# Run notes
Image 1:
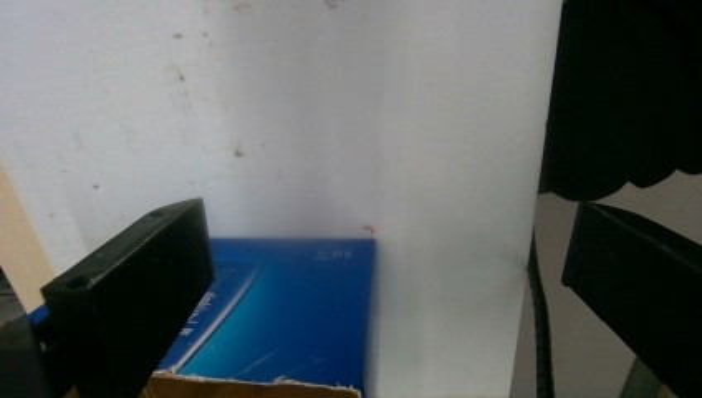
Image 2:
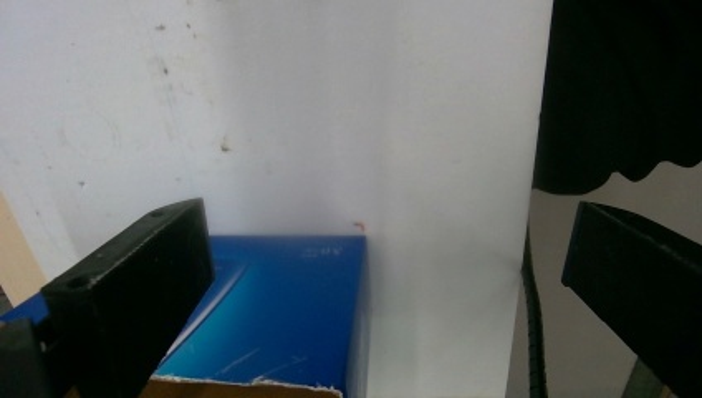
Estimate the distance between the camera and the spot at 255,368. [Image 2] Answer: Approximately 19.8 cm.
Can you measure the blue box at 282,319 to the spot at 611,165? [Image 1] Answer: Around 38.5 cm.
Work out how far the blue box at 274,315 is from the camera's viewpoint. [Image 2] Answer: It's about 23.8 cm away.
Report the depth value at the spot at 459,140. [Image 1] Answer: That's 29.4 cm.
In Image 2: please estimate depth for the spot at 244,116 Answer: Maybe 29.8 cm.
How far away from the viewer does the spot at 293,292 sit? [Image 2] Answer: Somewhere near 26.0 cm.
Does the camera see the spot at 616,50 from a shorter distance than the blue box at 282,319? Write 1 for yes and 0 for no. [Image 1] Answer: 0
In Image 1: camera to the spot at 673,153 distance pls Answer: Roughly 37.4 cm from the viewpoint.
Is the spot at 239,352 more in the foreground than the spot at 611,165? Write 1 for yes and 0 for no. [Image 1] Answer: 1
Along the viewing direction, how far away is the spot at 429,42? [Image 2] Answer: The depth is 26.2 cm.
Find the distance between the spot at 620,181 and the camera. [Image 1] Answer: I'd estimate 41.4 cm.
